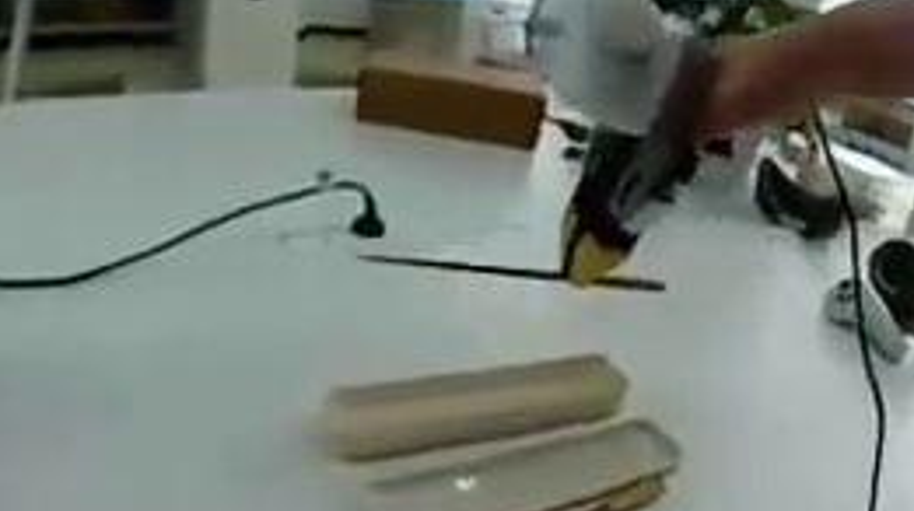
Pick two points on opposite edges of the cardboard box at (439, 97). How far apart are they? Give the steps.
Physical size ≈ 30.0 cm
Edge pixels: (358, 84), (541, 115)
Apparent size = √((541 - 358)² + (115 - 84)²) = 186 px
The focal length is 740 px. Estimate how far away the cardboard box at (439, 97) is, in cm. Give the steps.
Depth = focal length × physical size / apparent size = 740 × 30.0 / 186 = 119.4 cm
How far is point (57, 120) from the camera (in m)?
1.048
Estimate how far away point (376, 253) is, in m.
0.768
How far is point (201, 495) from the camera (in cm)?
44.0
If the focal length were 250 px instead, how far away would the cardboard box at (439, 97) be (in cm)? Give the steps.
Depth = focal length × physical size / apparent size = 250 × 30.0 / 186 = 40.3 cm
